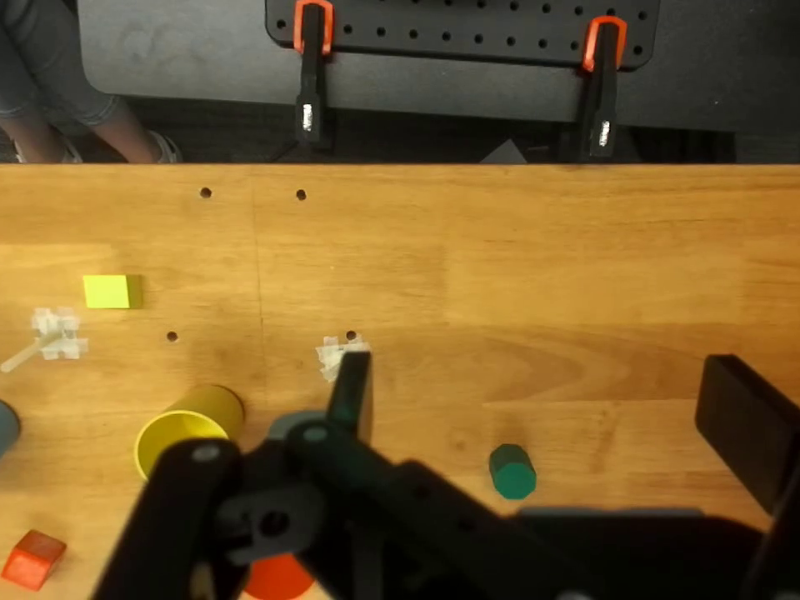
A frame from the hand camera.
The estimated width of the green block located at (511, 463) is 0.038 meters.
